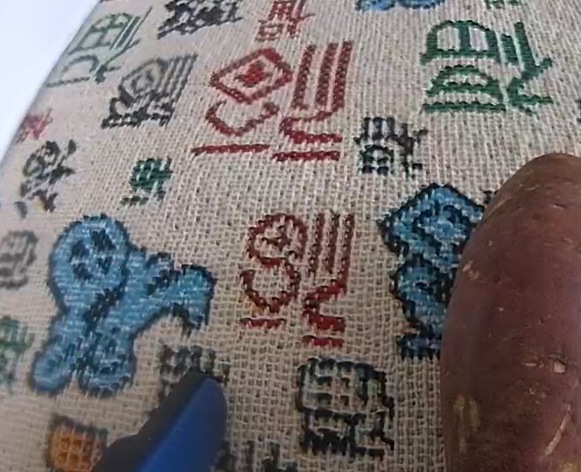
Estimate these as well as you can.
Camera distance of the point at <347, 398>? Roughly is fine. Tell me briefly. The camera is separated from the point at <347, 398> by 115 millimeters.
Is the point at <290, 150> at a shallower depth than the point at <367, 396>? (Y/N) N.
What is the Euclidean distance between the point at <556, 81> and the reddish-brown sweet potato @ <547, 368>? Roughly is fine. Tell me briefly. The estimated distance from the reddish-brown sweet potato @ <547, 368> to the point at <556, 81> is 122 millimeters.
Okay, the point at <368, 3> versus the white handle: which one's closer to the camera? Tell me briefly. I don't see any white handle in this image.
